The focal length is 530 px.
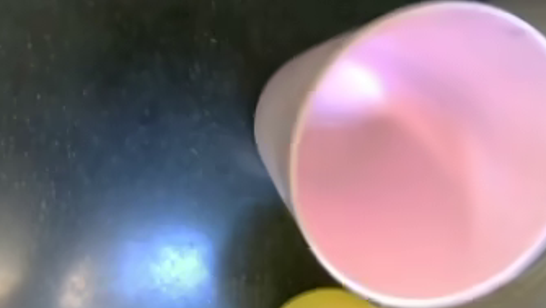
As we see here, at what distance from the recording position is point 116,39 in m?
0.198

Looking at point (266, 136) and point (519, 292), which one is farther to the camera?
point (519, 292)

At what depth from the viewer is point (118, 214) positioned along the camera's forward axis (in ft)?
0.677

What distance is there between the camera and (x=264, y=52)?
216 millimetres

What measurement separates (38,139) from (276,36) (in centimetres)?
10.3

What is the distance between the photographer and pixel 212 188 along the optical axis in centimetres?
21.7

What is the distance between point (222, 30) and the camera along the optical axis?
0.689ft

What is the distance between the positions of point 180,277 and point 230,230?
2.9 cm

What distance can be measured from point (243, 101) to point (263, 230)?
5.5 cm

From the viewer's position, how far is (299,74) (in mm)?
190

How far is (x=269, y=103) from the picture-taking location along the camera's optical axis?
0.202 meters

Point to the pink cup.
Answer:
(431,152)

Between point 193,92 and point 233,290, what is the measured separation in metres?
0.086

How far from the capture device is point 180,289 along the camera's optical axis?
219mm

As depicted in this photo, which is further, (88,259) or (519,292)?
(519,292)

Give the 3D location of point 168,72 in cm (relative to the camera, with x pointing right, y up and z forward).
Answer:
(-4.1, 3.2, 20.6)

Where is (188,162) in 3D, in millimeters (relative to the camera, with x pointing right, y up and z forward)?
(-35, -3, 213)
